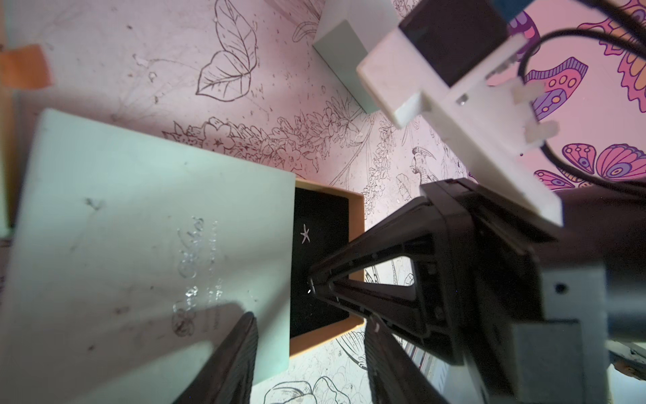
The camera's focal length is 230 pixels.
Can you confirm the jaws are lined up with the open drawer at [355, 224] to within 2 centimeters? (yes/no)
No.
how far do I still have to push forward to be even with the open drawer at [355, 224]
Use cm.
Approx. 8.3 centimeters.
